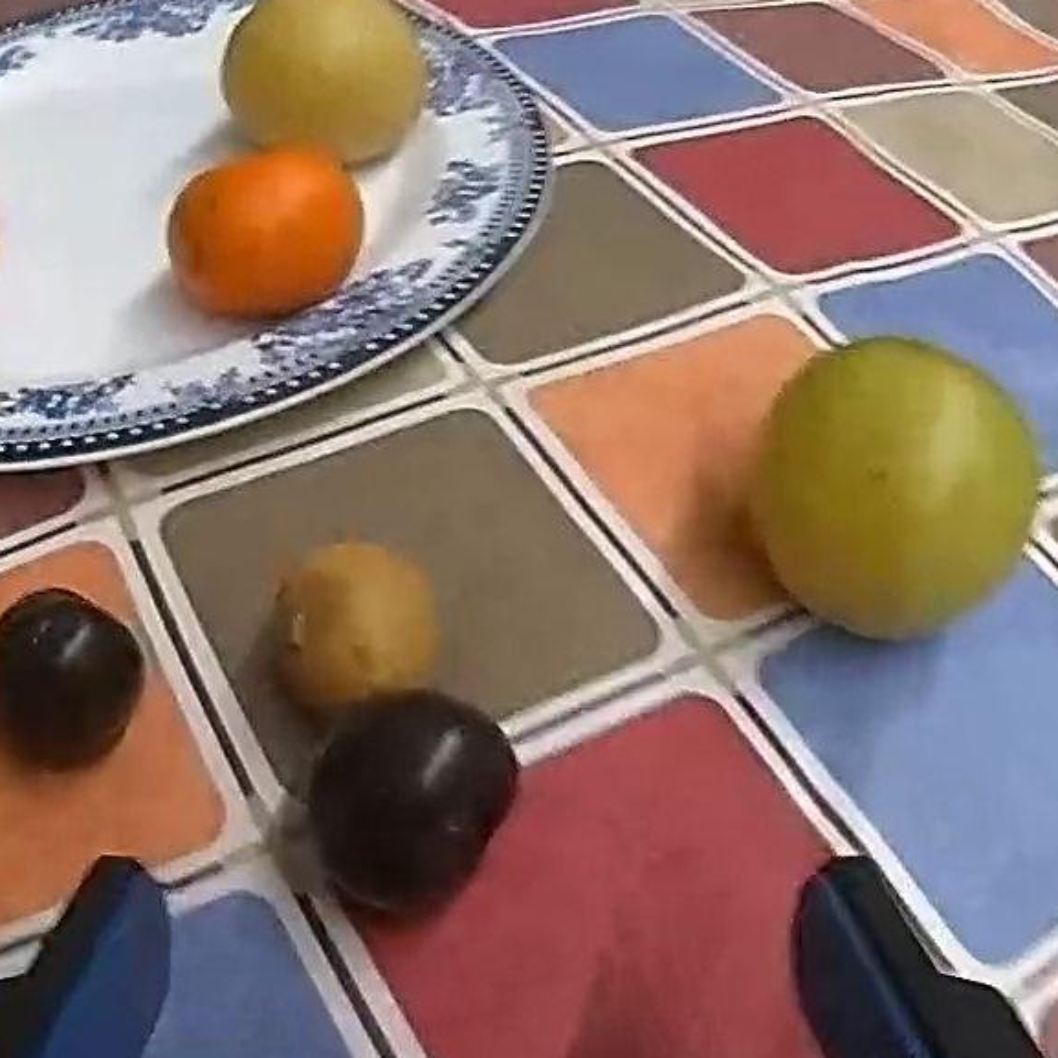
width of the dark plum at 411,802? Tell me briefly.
Edge to edge, the dark plum at 411,802 spans 2.6 centimeters.
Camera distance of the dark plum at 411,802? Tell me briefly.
Along the camera's viewing axis, the dark plum at 411,802 is 14.4 centimeters out.
